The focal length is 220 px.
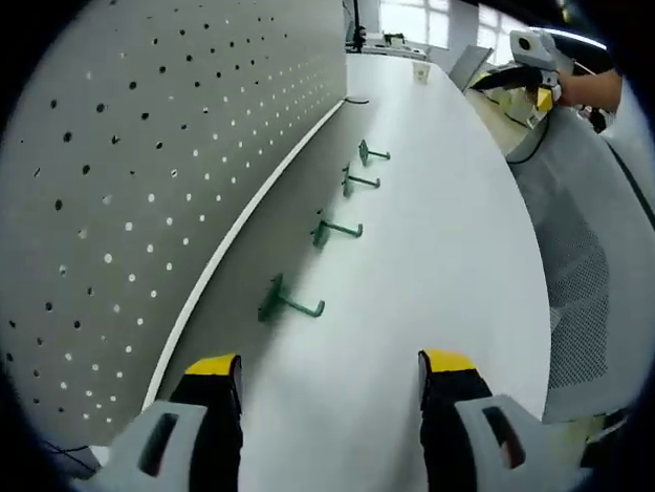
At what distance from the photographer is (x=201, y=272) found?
18.4cm

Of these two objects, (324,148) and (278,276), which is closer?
(278,276)

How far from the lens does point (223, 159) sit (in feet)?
0.587

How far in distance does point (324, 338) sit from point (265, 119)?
232 millimetres

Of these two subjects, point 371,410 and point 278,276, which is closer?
point 371,410

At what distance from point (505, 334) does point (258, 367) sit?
21.3 cm

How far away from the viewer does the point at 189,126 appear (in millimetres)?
127

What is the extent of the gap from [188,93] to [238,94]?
6.1cm

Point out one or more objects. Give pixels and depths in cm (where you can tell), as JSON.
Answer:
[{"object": "white worktop", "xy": [440, 269], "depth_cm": 18.3}, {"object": "pegboard", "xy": [147, 153]}]

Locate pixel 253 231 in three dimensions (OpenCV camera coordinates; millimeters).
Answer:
(-79, -16, 225)

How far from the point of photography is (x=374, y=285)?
7.08 inches

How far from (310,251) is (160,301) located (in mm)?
142

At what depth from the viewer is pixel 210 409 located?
0.181 ft

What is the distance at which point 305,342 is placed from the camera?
0.513 feet

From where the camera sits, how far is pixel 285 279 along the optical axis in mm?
189

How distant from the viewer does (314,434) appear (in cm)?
11.4

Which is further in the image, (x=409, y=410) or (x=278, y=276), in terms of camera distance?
(x=278, y=276)

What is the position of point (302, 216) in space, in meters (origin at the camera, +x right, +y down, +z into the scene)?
(-0.026, -0.031, 0.231)
